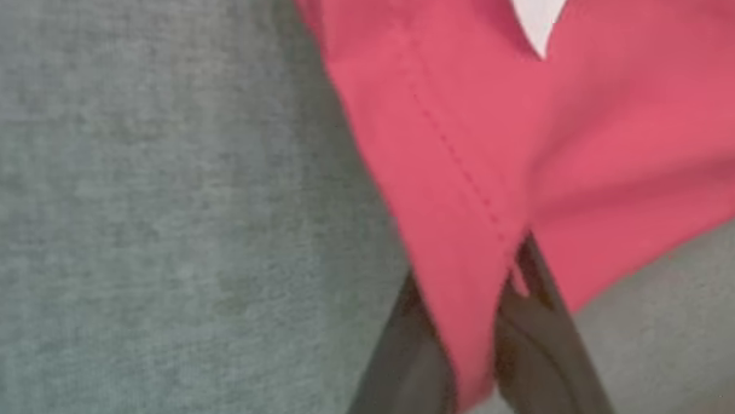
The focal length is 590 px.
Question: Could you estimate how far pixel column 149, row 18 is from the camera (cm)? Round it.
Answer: Approx. 10 cm.

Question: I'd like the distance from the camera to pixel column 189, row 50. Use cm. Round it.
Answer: Approx. 10 cm.

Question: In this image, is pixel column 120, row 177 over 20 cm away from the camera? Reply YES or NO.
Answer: NO.

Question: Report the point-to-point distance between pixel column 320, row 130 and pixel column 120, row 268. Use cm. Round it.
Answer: Approx. 4 cm.

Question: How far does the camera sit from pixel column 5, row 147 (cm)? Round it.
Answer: Approx. 9 cm.

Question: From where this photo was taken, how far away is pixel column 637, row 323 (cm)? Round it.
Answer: Approx. 17 cm.

